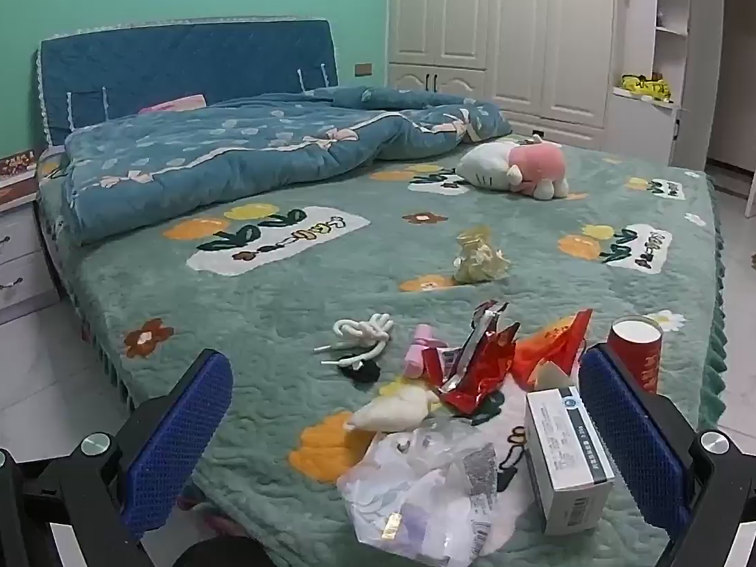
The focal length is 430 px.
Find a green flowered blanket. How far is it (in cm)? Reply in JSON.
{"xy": [256, 281], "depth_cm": 58.6}
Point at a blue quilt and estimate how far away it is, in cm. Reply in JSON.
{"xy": [136, 171], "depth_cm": 83.4}
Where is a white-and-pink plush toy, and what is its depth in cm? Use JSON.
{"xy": [533, 168], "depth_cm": 94.6}
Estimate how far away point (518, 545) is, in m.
0.24
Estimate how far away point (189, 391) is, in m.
0.09
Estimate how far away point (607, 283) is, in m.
0.58
